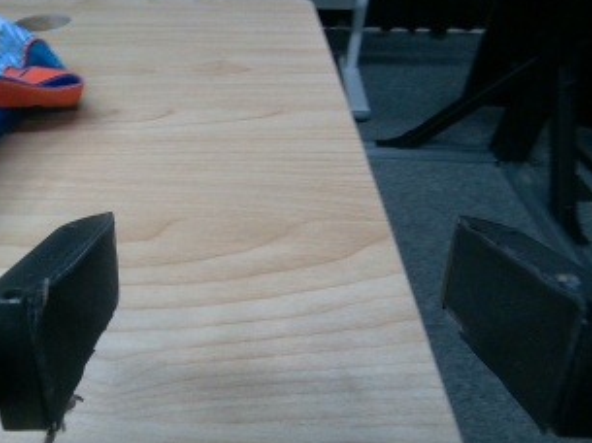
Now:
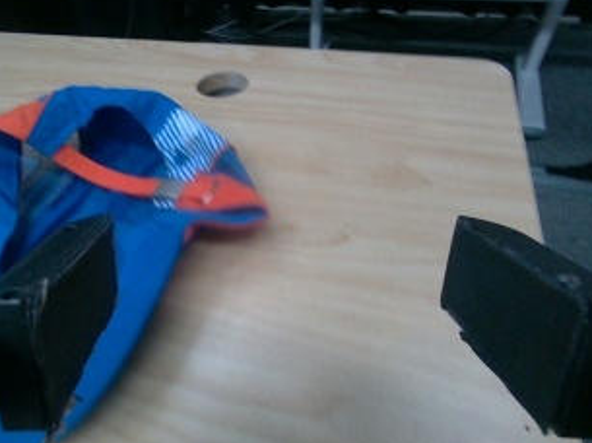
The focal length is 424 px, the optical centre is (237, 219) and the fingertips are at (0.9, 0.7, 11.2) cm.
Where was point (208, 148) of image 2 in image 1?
[16, 42]
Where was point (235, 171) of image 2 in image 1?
[50, 63]
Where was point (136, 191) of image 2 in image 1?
out of view
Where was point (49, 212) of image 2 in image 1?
out of view
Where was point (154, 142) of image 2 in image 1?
out of view
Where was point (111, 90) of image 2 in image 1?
out of view
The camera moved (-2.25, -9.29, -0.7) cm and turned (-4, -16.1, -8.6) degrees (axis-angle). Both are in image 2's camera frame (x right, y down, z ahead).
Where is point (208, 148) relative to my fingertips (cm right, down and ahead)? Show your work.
Same point in image 1: (16, 42)
Lens distortion: small
Without the rotation = (16, 42) rotated by (4, 16.1, 8.6) degrees = (175, 3)
Shift in y = 3 - 148 = -145 px
Pixels from centre = 3 - 219 = -216 px
Depth = (focal length * move down - pixels from centre * move ahead) / shift = (424 * (-9.29) - (-216) * (-0.7)) / (-145) = (-3938.96 - 151.2) / (-145) = -4090.16 / (-145) = 28.2 cm
Right of the camera = (x - centre x) * depth / focal length = (208 - 237) * 28.2 / 424 = -1.9 cm
Down from the camera = (y - centre y) * depth / focal length = (148 - 219) * 28.2 / 424 = -4.7 cm
From the fingertips = (right, down, depth) - fingertips = (-1.9, -4.7, 28.2) - (0.9, 0.7, 11.2) = (-2.8, -5.4, 17.0) cm
Would the fingertips close on that exact spot? no
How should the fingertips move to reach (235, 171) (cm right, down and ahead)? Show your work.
Same point in image 1: (50, 63)
Lens distortion: small
Without the rotation = (50, 63) rotated by (4, 16.1, 8.6) degrees = (202, 24)
Shift in y = 24 - 171 = -147 px
Pixels from centre = 24 - 219 = -195 px
Depth = (focal length * move down - pixels from centre * move ahead) / shift = (424 * (-9.29) - (-195) * (-0.7)) / (-147) = (-3938.96 - 136.5) / (-147) = -4075.46 / (-147) = 27.7 cm
Right of the camera = (x - centre x) * depth / focal length = (235 - 237) * 27.7 / 424 = -0.1 cm
Down from the camera = (y - centre y) * depth / focal length = (171 - 219) * 27.7 / 424 = -3.1 cm
From the fingertips = (right, down, depth) - fingertips = (-0.1, -3.1, 27.7) - (0.9, 0.7, 11.2) = (-1.0, -3.8, 16.5) cm
Would the fingertips close on that exact spot? no
